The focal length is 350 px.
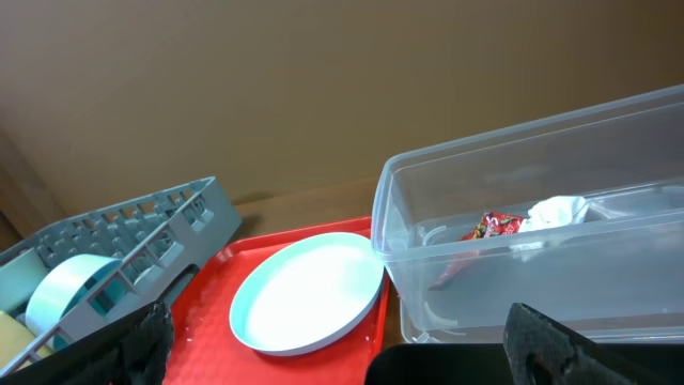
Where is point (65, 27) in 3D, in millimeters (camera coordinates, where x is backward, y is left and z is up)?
(-651, 517, 311)

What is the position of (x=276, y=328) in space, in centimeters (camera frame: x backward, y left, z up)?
(-36.6, 6.6, -14.5)

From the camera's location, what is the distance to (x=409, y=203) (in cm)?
41.1

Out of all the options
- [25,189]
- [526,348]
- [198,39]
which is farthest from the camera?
[25,189]

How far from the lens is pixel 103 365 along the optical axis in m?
0.068

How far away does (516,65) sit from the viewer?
498 mm

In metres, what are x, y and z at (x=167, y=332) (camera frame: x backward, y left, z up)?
(-0.093, 0.046, -0.038)

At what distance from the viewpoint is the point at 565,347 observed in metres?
0.070

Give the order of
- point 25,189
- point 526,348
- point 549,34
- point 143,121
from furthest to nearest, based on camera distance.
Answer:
point 25,189, point 143,121, point 549,34, point 526,348

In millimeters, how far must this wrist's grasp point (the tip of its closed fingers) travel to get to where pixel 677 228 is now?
220

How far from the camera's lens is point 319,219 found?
561 mm

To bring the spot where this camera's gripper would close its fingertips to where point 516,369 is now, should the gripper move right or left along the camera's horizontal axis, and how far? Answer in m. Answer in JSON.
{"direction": "right", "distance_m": 0.046}

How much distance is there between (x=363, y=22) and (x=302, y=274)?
37.7 centimetres

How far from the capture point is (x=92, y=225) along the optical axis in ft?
2.390

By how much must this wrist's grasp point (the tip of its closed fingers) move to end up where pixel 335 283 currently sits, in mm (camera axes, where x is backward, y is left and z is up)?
(-303, 4, -71)

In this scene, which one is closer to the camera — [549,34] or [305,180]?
[549,34]

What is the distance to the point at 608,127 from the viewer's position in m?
0.334

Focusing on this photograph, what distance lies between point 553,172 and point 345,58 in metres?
0.344

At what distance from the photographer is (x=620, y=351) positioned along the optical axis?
199mm

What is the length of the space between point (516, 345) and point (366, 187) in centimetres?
51.6

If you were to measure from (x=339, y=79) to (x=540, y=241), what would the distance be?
1.419ft

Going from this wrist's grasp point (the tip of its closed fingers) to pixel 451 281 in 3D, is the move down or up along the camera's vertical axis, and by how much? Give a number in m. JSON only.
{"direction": "down", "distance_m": 0.033}

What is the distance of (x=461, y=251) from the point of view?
0.763 ft

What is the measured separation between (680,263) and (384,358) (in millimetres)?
196

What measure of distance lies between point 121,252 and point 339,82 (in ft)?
1.786

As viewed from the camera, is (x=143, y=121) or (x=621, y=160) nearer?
(x=621, y=160)

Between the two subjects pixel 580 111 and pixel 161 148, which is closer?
pixel 580 111
